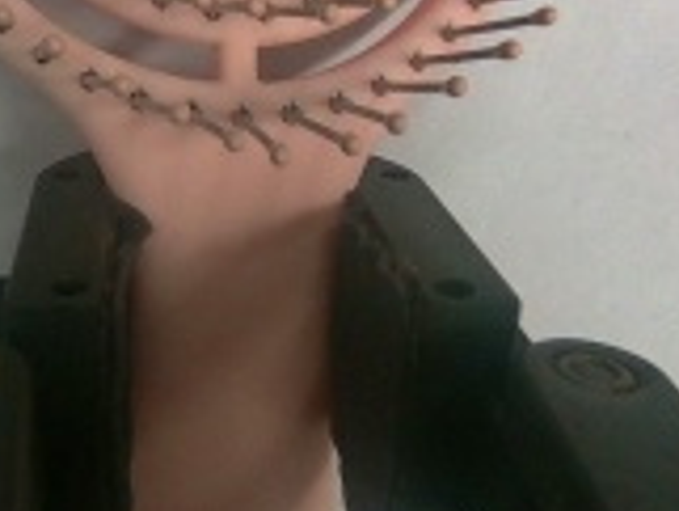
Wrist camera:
farther target (the spot at pixel x=668, y=314, the spot at pixel x=596, y=453)	The spot at pixel x=668, y=314
the spot at pixel x=630, y=57 vs the spot at pixel x=23, y=415 closest	The spot at pixel x=23, y=415
range the spot at pixel x=23, y=415 to the spot at pixel x=145, y=141	2.7cm
measured distance the spot at pixel x=668, y=314 to the spot at pixel x=630, y=57	3.4cm
